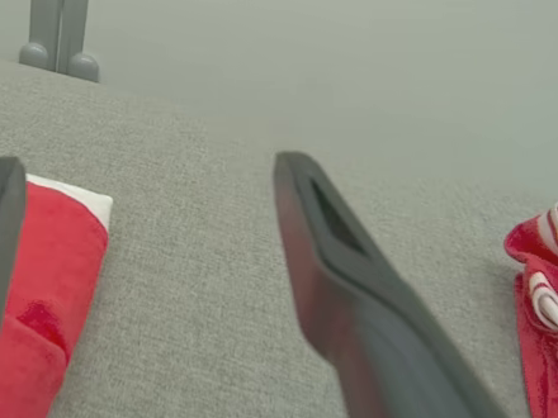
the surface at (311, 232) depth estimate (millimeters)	92
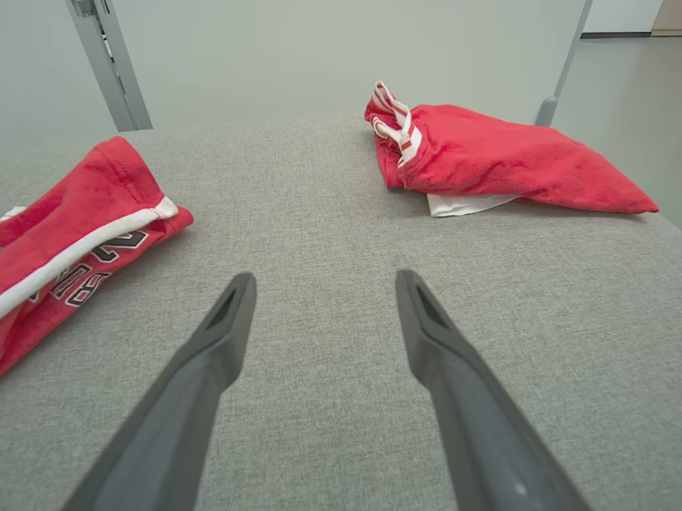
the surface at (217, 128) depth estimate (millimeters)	412
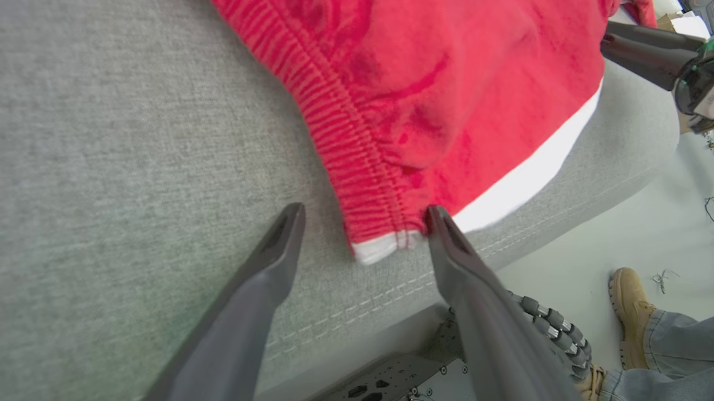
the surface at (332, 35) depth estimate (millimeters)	98
